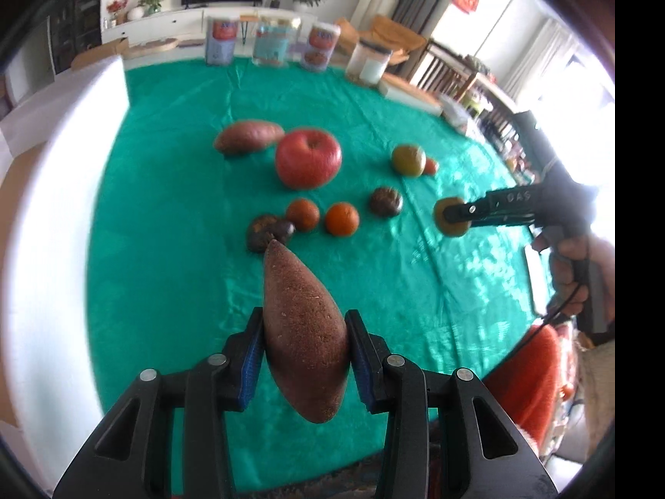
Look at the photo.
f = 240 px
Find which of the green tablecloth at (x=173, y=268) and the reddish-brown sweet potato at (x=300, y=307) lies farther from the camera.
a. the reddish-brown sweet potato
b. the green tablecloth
b.
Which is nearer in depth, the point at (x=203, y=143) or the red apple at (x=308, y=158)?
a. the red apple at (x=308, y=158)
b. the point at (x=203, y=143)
a.
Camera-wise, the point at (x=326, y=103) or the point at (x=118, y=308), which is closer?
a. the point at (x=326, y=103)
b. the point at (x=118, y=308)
b.
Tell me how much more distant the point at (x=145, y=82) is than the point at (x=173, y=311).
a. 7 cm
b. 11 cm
b.
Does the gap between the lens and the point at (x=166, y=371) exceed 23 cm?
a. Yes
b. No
b.
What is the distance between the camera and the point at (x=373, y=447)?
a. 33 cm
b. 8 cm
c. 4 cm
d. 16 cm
d.
